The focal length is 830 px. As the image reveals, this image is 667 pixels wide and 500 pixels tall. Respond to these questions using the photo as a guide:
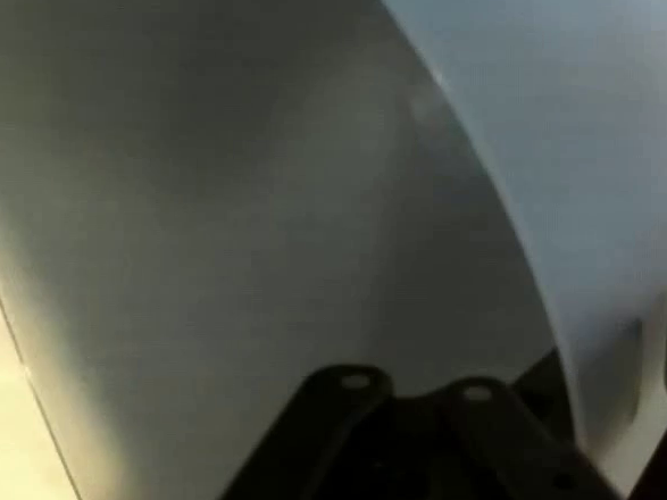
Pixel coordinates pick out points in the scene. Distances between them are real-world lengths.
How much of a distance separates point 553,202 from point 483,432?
39mm

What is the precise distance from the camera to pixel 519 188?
124 millimetres

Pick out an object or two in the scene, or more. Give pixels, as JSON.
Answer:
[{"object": "container wall", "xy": [647, 57]}]

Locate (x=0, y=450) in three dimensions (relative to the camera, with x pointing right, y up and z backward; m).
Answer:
(-0.129, -0.080, -0.362)

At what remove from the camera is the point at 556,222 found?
129 mm

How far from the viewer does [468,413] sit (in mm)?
117

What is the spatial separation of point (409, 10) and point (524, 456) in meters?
0.063

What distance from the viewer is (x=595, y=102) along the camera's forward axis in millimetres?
137

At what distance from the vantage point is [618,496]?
0.294 feet

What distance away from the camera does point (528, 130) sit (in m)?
0.126

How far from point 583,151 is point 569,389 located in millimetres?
40

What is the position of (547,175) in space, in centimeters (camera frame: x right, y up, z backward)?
(3.4, 1.2, -12.8)

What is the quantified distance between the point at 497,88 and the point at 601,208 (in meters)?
0.030

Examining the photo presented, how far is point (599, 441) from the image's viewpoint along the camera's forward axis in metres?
0.100

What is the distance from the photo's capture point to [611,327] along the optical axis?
0.139 meters
